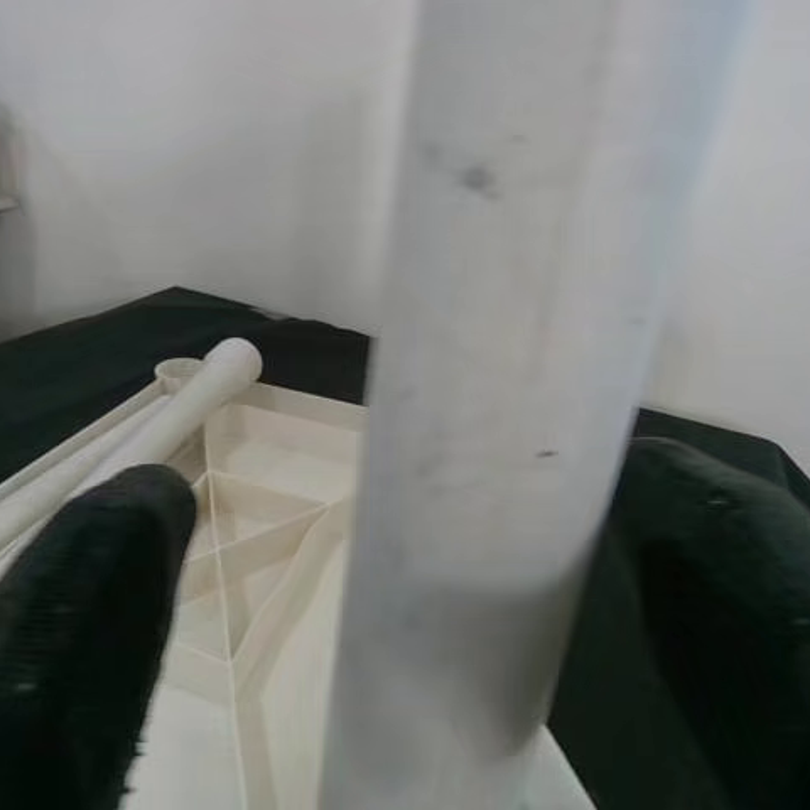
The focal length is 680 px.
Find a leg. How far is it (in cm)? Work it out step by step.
Pixel: (512, 422)
Edges: (372, 384), (634, 417)
Size in pixels = sqrt((634 - 372)^2 + (417 - 384)^2) = 264 px
True size ≈ 3.0 cm
Depth = focal length * true size / size in pixels = 680 * 3.0 / 264 = 7.7 cm
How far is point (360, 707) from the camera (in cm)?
8.9
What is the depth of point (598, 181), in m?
0.06
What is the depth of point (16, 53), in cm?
88.0
